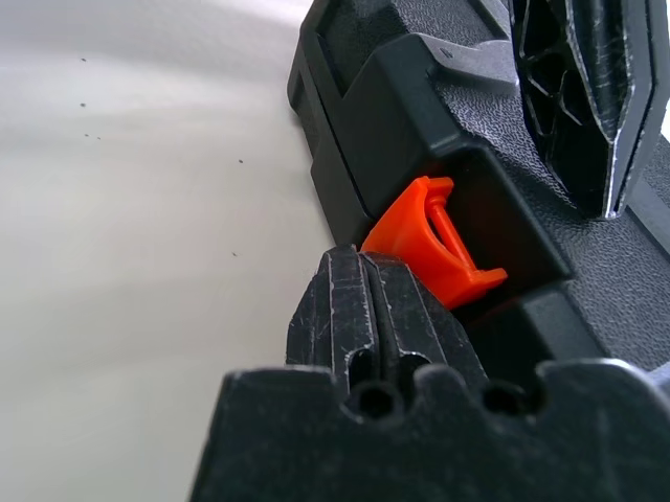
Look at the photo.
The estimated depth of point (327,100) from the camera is 14.4 cm.
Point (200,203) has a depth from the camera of 13.5 cm.
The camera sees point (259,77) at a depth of 18.4 cm.
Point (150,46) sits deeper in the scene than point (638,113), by 7.4 cm.
